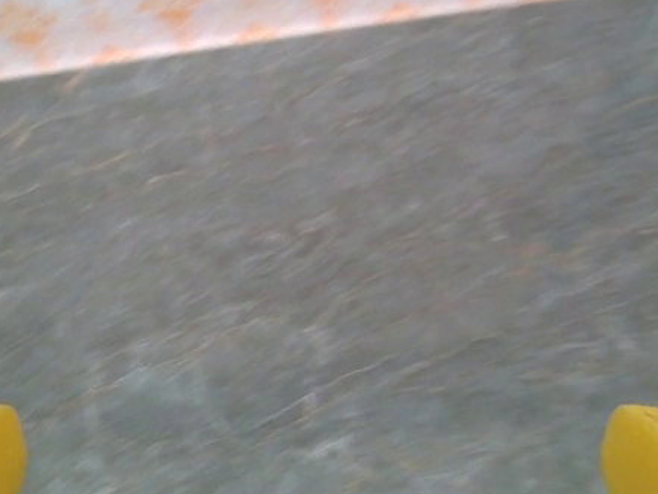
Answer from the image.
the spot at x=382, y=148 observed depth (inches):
17.9
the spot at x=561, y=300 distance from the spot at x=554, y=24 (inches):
10.9
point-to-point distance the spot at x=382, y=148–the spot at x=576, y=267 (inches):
6.5
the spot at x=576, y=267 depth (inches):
15.3
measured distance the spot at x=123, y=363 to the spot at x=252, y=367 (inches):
3.4
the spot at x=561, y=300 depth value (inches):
14.8
